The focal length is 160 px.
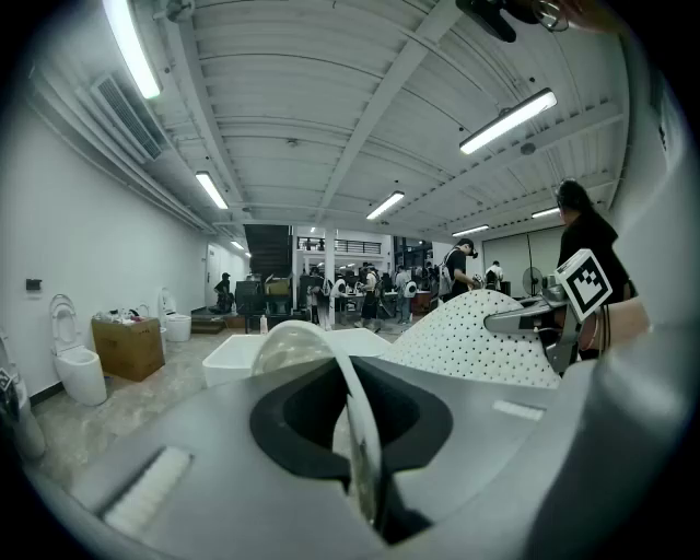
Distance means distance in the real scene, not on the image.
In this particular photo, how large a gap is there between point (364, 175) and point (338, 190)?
27.61 inches

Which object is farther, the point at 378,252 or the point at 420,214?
the point at 378,252

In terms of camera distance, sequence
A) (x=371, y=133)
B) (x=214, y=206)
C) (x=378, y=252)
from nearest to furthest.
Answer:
(x=371, y=133)
(x=214, y=206)
(x=378, y=252)

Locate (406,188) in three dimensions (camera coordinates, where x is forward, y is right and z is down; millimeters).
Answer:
(2932, 1147, -1769)

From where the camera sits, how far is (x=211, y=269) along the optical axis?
4.447m

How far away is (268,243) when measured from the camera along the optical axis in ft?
15.979

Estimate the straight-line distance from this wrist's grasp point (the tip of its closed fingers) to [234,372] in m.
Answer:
1.234

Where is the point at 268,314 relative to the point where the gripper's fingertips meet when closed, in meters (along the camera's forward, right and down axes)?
(3.583, -1.929, 0.832)

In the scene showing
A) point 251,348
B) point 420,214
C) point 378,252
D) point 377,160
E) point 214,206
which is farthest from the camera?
point 378,252

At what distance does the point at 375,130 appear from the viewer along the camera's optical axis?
1.596 metres

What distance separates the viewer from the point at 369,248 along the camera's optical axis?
596.7cm

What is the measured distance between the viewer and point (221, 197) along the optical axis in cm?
221.2

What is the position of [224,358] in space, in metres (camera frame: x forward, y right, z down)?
(0.988, -0.922, 0.602)

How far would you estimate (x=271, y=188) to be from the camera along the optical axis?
282.2 cm

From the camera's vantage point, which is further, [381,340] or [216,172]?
[216,172]

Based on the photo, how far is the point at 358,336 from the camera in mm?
1683

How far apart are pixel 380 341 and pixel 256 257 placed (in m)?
4.886

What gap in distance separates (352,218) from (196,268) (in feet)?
15.174

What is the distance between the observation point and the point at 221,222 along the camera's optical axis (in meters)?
3.398

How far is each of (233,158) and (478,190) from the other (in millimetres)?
4452

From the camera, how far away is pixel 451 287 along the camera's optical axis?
63.19 inches

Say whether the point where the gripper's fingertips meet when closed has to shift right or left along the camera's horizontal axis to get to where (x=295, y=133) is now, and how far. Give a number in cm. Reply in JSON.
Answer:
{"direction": "left", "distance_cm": 65.7}

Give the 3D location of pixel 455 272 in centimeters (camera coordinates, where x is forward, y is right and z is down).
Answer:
(157.7, 114.2, -5.2)

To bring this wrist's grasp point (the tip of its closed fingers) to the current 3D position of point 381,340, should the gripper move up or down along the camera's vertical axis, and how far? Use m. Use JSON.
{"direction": "down", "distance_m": 0.555}

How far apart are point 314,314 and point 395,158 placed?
343.3cm

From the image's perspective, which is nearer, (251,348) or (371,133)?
(251,348)

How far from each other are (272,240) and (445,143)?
15.793 feet
